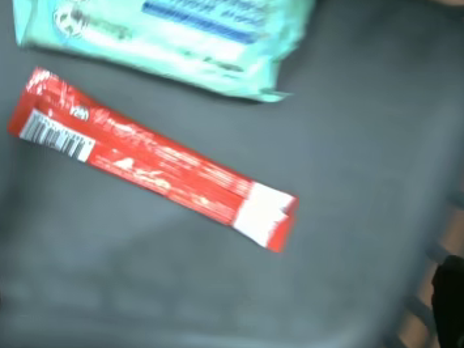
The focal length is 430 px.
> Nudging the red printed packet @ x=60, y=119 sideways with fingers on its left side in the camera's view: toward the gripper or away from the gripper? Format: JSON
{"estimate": "toward the gripper"}
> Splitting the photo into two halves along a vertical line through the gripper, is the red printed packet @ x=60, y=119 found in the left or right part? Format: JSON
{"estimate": "left"}
